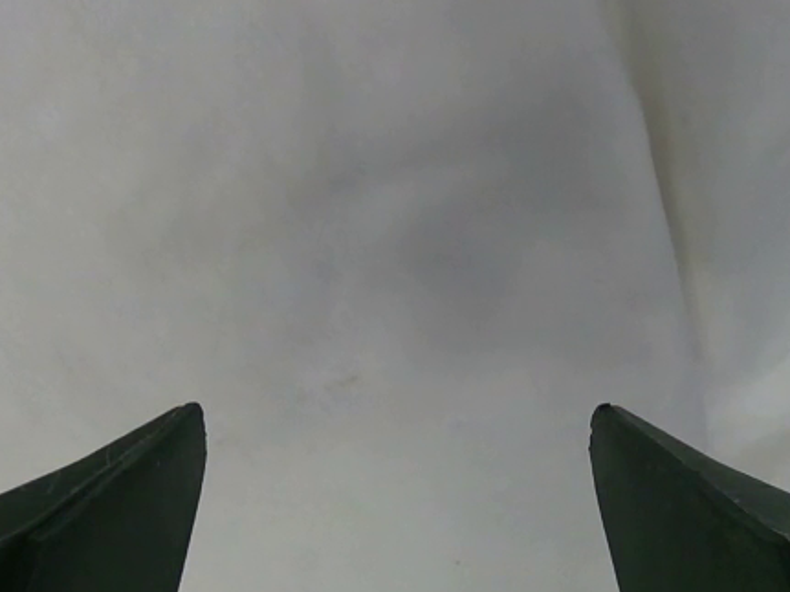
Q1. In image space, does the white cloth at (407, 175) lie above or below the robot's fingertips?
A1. above

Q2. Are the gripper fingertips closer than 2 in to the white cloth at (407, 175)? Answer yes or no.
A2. no

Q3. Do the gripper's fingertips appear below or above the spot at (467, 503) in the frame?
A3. above

